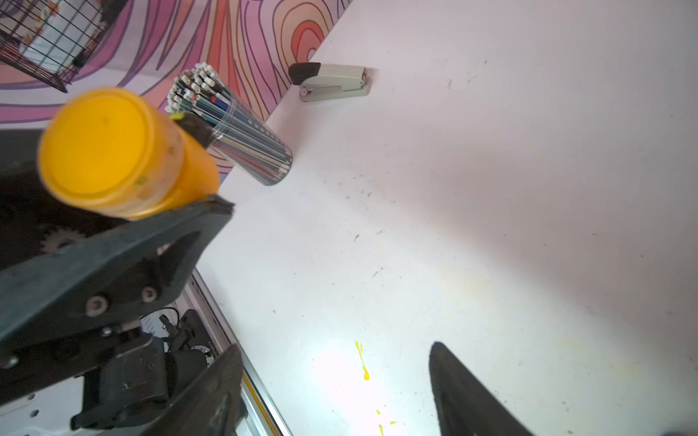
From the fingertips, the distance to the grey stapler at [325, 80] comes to 43.7 centimetres.
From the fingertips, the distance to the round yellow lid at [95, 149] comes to 9.9 centimetres.
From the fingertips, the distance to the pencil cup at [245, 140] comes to 35.1 centimetres.
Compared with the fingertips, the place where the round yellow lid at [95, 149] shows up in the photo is higher.
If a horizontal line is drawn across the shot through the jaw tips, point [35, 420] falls below it.
